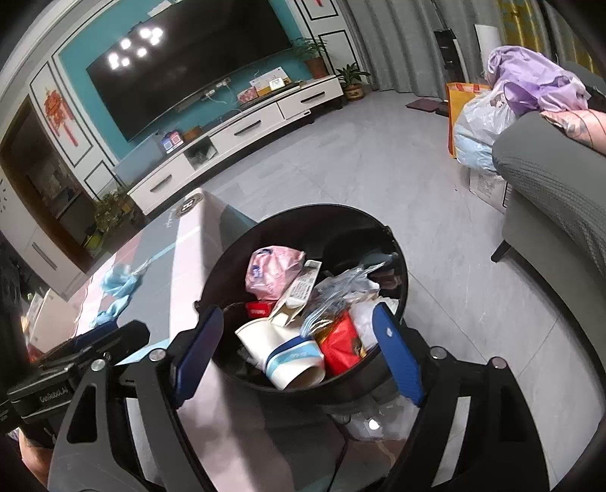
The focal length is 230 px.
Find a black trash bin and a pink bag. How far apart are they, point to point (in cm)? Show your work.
Black trash bin: pixel (333, 234), depth ≈ 30.7 cm
Pink bag: pixel (274, 267), depth ≈ 28.3 cm
Gap in the image plane ≈ 8.5 cm
Depth gap = 30.7 - 28.3 = 2.4 cm
Total distance = √(gap in the image plane² + depth gap²) = √(8.5² + 2.4²) = 8.8 cm
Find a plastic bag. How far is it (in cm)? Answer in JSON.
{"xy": [478, 125], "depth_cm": 48.9}
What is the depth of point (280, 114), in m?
1.682
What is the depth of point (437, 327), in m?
0.493
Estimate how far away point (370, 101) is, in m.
1.789
